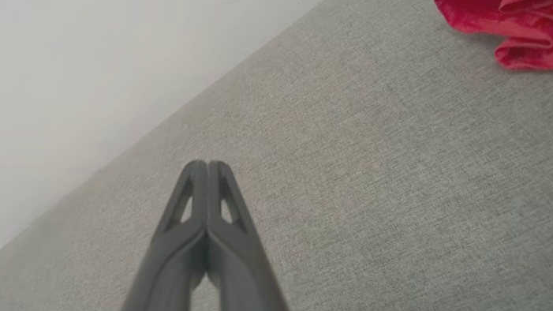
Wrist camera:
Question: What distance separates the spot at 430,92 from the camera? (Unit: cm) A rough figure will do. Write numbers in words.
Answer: twenty-four centimetres

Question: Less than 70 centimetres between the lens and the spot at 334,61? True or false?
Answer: true

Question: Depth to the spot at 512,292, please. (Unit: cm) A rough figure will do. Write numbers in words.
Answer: seventeen centimetres

